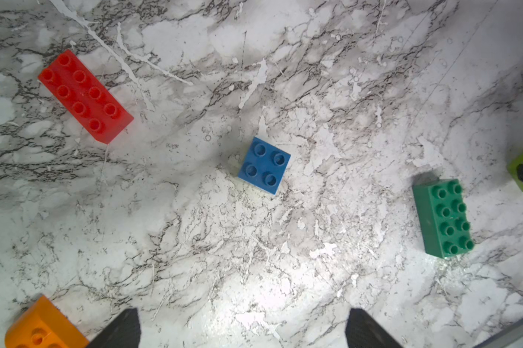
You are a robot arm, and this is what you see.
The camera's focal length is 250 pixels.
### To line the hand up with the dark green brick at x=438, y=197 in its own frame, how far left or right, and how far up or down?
Right 0.172 meters / down 0.022 meters.

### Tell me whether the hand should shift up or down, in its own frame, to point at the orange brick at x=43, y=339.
Down.

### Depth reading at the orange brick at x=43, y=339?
0.182 meters.

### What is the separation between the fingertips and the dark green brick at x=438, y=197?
0.213 meters.

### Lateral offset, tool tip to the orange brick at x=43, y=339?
Left 0.143 meters.

